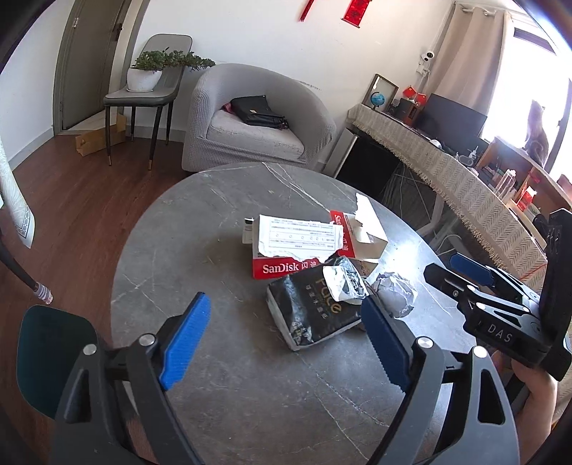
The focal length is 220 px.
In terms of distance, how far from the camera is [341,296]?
0.15m

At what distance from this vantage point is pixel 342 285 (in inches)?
6.06

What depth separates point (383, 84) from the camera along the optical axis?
1.28m

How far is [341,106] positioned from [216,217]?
163.9 cm

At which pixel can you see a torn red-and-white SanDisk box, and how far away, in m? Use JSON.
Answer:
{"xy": [293, 247], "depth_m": 0.171}

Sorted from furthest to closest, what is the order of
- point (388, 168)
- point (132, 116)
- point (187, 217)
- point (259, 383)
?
point (388, 168) > point (132, 116) > point (187, 217) > point (259, 383)

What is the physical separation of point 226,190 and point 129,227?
2.501 feet

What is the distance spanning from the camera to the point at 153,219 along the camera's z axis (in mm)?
189

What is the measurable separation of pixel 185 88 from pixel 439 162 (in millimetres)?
1580

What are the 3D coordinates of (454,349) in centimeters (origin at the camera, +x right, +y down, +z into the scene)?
(22.7, 15.0, 19.6)

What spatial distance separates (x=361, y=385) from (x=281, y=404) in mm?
70

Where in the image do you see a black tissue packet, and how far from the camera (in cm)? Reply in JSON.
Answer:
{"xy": [314, 308], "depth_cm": 15.2}

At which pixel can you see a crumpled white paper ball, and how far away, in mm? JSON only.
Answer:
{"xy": [395, 292], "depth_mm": 182}

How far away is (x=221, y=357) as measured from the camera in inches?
5.01

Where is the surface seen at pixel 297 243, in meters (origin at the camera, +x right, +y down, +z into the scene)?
(0.010, 0.005, 0.172)

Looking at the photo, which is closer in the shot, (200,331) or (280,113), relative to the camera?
(200,331)

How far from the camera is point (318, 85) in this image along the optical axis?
1.30 meters

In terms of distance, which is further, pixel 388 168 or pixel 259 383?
pixel 388 168

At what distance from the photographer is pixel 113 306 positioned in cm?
11.7

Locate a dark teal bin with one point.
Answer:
[50, 358]

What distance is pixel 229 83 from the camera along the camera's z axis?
1.03 m

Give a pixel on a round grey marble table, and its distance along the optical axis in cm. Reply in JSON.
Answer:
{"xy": [200, 250], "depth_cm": 18.6}
